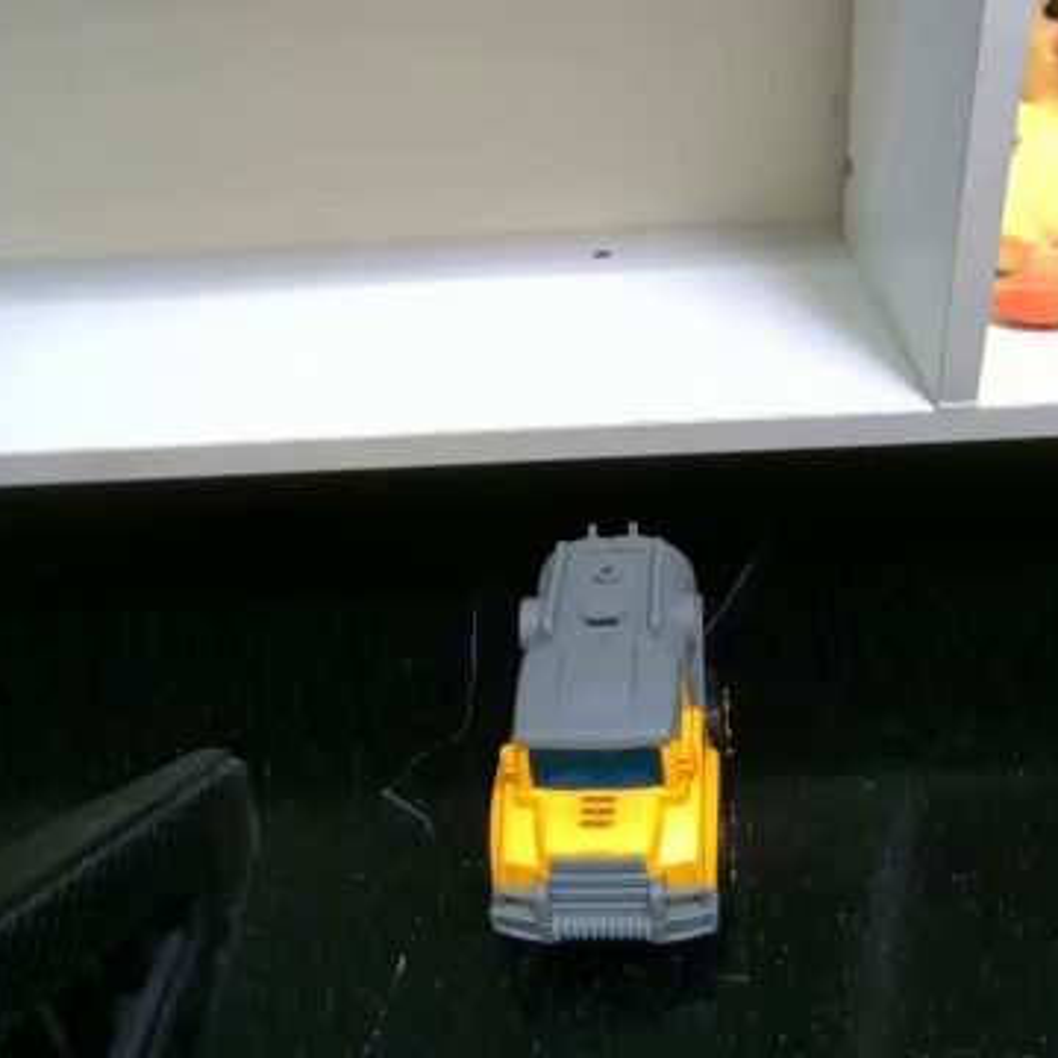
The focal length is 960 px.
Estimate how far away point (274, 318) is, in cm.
38.5
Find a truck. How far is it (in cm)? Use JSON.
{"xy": [606, 783], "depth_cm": 23.3}
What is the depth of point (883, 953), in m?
0.25
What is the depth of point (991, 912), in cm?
25.7
